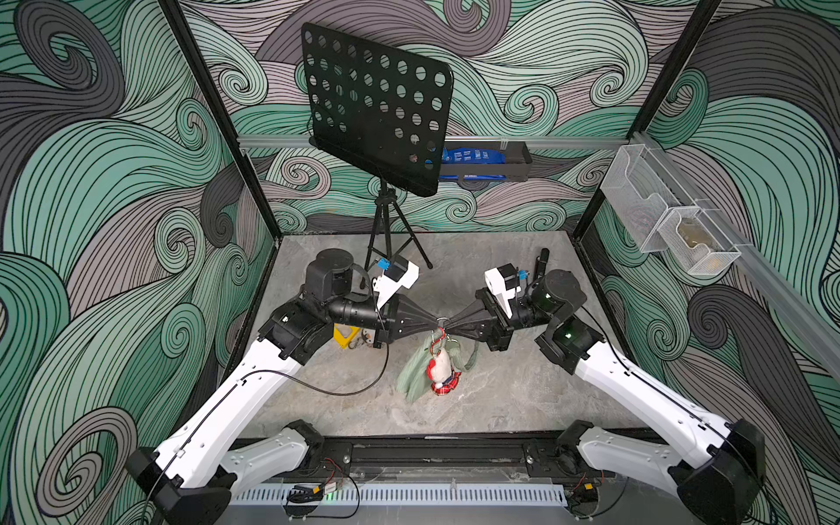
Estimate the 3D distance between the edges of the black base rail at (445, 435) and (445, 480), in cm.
9.1
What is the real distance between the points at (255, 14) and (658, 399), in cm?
108.9
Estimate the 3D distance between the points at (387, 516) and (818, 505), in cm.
76.5
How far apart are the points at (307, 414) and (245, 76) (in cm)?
90.1
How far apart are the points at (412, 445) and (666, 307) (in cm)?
76.1
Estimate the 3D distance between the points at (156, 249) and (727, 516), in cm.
105.1
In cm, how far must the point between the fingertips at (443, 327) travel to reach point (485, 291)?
10.1
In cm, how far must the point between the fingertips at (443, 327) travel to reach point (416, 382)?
11.0
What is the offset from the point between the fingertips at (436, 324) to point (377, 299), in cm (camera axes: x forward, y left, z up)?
-2.5, 9.7, 4.6
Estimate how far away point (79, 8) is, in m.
0.537
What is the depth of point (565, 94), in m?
0.883
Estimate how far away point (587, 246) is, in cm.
123.0
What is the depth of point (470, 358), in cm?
71.2
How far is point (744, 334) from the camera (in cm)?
65.3
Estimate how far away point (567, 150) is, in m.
1.007
